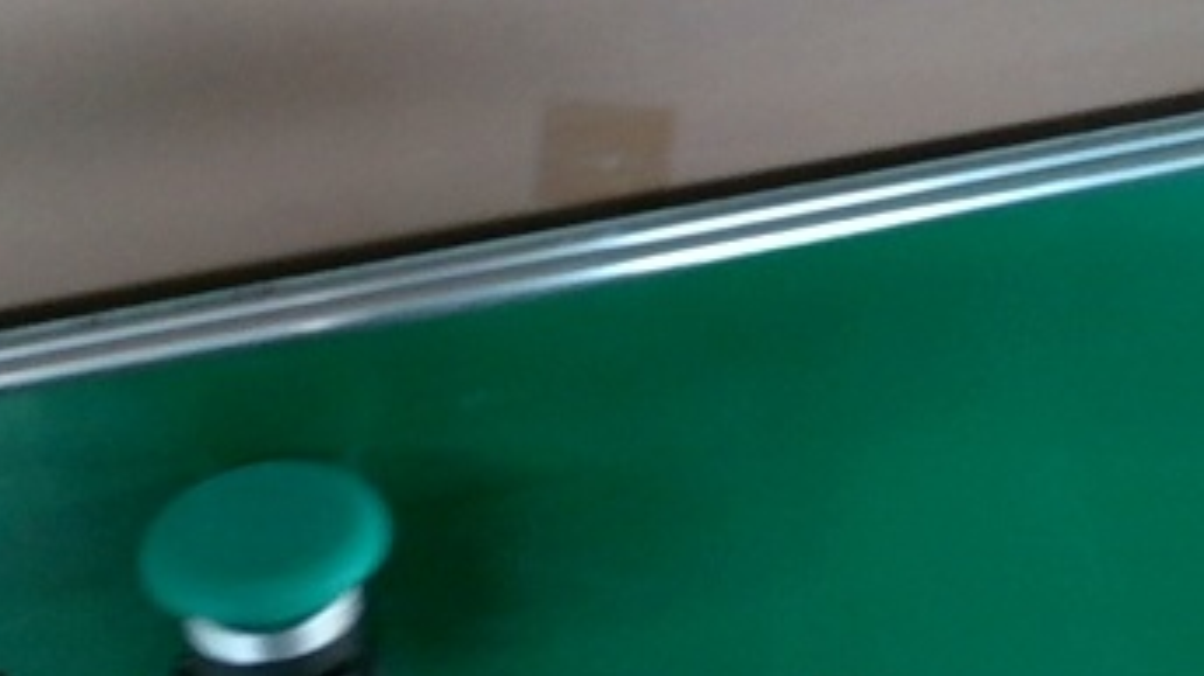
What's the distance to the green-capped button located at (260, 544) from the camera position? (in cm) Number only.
22.4
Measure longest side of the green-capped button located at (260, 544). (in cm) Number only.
4.1
